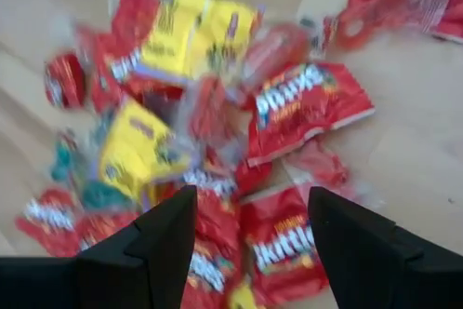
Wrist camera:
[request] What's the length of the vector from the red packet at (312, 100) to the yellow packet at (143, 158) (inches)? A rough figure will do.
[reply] Straight line: 5 in.
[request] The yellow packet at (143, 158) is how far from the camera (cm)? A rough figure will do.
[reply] I'd estimate 23 cm.
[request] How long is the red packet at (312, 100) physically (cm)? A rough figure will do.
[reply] About 7 cm.
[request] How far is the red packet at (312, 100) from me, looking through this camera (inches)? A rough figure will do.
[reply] The camera is 7 in from the red packet at (312, 100).
